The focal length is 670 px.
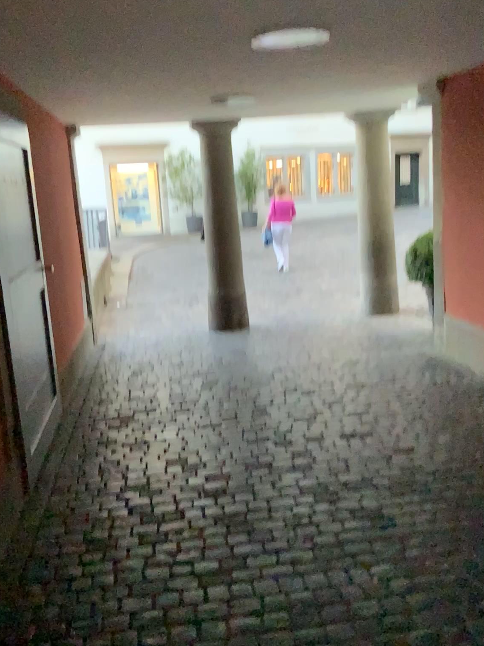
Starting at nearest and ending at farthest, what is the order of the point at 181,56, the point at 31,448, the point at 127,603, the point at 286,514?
the point at 127,603
the point at 286,514
the point at 31,448
the point at 181,56

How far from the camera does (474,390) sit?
422 cm

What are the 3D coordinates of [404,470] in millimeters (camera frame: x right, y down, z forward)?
(756, 687, 3174)

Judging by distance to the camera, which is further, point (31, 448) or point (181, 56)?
point (181, 56)

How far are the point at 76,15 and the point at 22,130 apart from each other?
110 cm

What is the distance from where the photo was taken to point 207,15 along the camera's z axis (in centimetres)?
290

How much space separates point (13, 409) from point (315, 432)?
1593 millimetres

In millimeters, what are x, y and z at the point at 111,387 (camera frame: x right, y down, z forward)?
(-948, 470, 4917)

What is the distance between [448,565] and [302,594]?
1.77 feet

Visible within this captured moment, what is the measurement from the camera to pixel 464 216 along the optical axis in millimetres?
4723

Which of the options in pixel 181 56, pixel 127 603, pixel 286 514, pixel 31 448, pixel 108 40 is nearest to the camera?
pixel 127 603

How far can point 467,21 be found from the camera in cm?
339

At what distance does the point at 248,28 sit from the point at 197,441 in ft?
7.03

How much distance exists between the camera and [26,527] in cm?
282

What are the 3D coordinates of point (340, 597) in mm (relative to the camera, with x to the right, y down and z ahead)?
(324, 901, 2245)

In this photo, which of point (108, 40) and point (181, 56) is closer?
point (108, 40)

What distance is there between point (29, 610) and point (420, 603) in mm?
1289

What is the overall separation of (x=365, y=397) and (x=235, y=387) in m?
0.92

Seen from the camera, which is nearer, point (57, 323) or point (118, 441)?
point (118, 441)

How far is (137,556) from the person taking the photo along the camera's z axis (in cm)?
258

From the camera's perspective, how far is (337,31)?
3.47 metres

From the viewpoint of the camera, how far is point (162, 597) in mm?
2306

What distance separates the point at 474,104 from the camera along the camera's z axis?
4.50m
